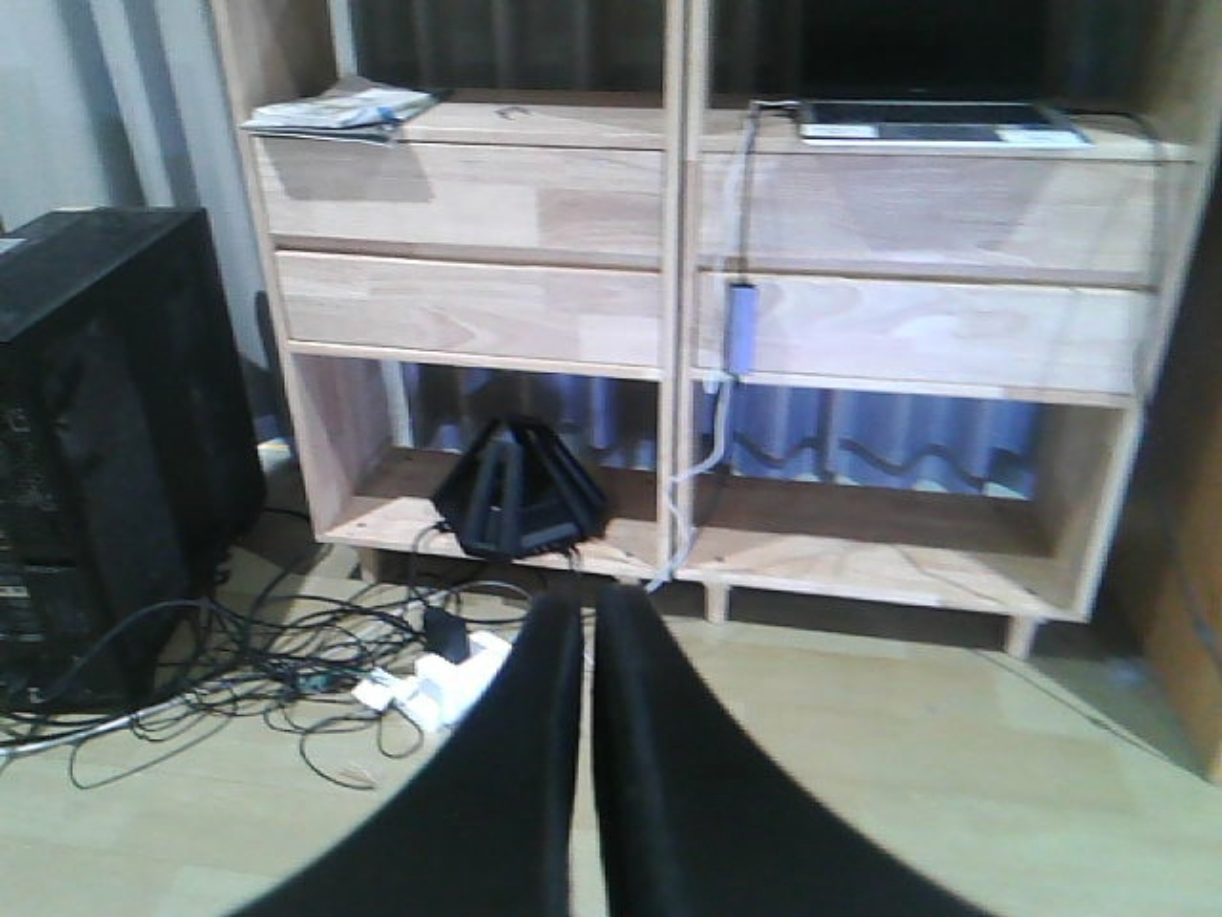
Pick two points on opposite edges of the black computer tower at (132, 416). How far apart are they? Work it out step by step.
Real span ~ 75.4 cm
Opposite edges: (132, 211), (132, 702)
Apparent span = 702 - 211 = 491 px
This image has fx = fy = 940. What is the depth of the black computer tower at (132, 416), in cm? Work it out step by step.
Distance = focal length * real span / apparent span = 940 * 75.4 / 491 = 144.4 cm
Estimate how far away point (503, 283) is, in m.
1.284
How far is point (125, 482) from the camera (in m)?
1.325
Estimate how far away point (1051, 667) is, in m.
1.388
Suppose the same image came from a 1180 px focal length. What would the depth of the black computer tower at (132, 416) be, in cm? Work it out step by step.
Distance = focal length * real span / apparent span = 1180 * 75.4 / 491 = 181.2 cm
